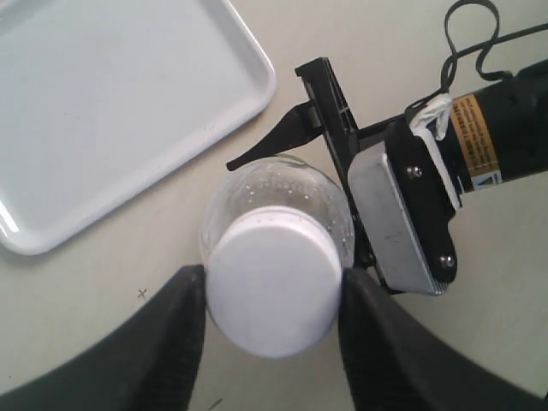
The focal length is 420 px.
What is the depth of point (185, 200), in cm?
34.4
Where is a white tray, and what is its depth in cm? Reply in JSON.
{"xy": [118, 89], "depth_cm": 34.7}
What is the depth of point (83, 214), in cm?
34.0
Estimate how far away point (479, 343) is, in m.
0.338
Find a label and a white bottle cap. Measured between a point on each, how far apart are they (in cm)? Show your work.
Label: at (467, 116), depth ≈ 22.3 cm
White bottle cap: at (275, 271), depth ≈ 10.9 cm
Difference in the image plane ≈ 11.8 cm
Depth difference = 22.3 - 10.9 = 11.4 cm
Total distance = √(difference in the image plane² + depth difference²) = √(11.8² + 11.4²) = 16.4 cm
